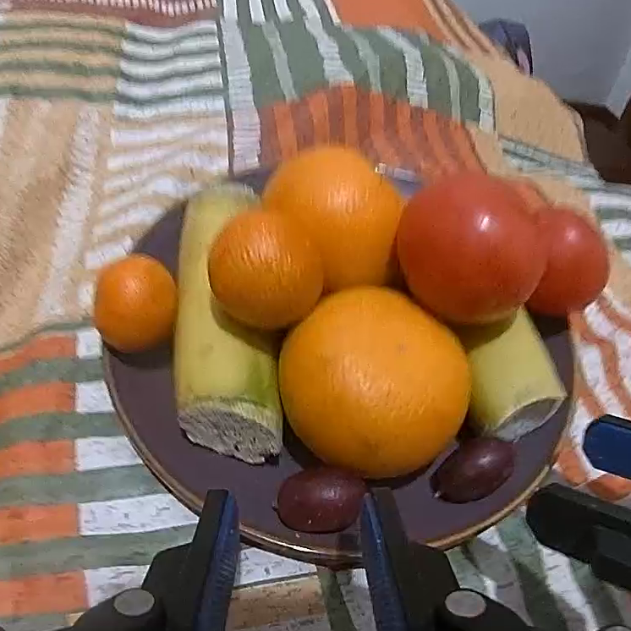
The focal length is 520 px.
**Does a tool sliding straight from the small orange at (134, 291) to the large tomato at (468, 241) move toward the image's right edge?**
Yes.

**Looking from the bottom of the picture upward, is the big orange at (374, 379) seen later than the large tomato at (468, 241)?**
No.

**After rotating the image a quarter turn to the left, would the small orange at (134, 291) sit below or above the large tomato at (468, 241)?**
Below.

**If a report wrongly lists one of the small orange at (134, 291) or the big orange at (374, 379) as the smaller, which one does it list?**
The big orange.

**Is the statement that the small orange at (134, 291) outsizes the big orange at (374, 379) in real life untrue?**
Yes.

